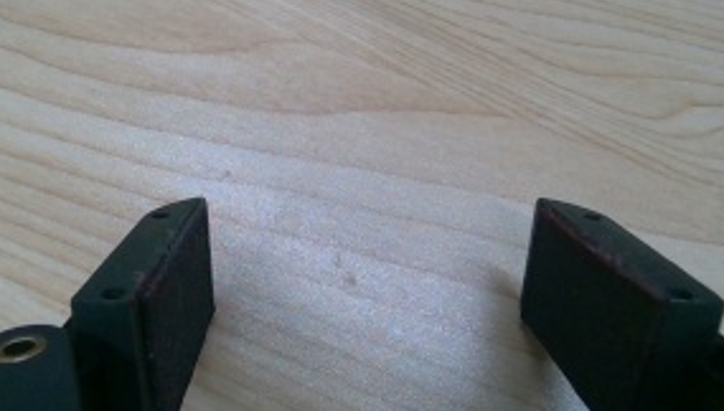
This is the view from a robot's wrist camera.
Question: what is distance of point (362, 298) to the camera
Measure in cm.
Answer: 10.9 cm or so.

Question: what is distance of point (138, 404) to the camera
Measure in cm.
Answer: 6.3 cm or so.

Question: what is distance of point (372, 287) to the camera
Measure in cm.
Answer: 11.0 cm or so.

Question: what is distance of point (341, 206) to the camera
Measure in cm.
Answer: 11.9 cm or so.

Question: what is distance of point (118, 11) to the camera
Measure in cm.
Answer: 14.5 cm or so.

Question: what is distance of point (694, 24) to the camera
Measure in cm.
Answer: 15.4 cm or so.

